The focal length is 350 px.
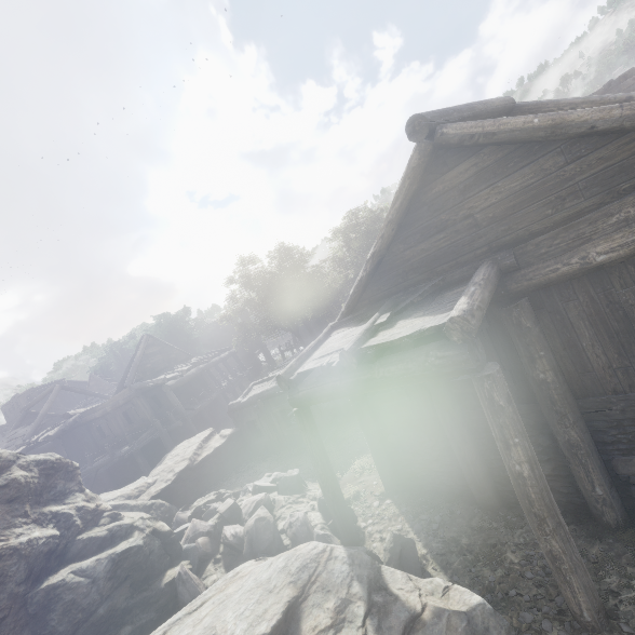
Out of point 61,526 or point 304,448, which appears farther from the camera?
point 304,448

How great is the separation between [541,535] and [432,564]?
2866mm

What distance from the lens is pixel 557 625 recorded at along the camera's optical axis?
4950 mm

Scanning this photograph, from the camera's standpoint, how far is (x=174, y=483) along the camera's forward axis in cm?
1399

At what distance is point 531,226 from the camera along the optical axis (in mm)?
5958

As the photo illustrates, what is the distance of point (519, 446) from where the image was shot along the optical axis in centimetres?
480

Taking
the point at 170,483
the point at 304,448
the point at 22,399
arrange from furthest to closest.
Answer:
the point at 22,399
the point at 304,448
the point at 170,483

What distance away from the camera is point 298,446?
15642mm

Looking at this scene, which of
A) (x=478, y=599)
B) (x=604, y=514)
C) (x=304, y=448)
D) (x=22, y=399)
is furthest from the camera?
(x=22, y=399)

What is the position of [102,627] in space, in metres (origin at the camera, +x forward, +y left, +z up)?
(6.73, 4.33, -6.25)

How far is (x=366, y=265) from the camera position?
26.6 feet

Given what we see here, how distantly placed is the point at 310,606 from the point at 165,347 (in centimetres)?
2512

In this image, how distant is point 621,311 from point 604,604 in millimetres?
4307

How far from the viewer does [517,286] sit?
6.22 meters

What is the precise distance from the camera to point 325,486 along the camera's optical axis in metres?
8.08

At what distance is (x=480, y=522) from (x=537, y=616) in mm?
2169

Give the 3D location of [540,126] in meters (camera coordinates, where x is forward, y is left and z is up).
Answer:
(5.26, -3.31, 2.82)

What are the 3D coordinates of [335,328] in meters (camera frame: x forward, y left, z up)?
(9.43, -0.48, -0.33)

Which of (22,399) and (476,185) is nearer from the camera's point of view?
(476,185)

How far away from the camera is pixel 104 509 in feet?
28.4

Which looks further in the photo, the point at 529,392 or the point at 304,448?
the point at 304,448

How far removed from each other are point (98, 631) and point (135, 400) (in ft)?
54.8

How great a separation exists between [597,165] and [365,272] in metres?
4.39
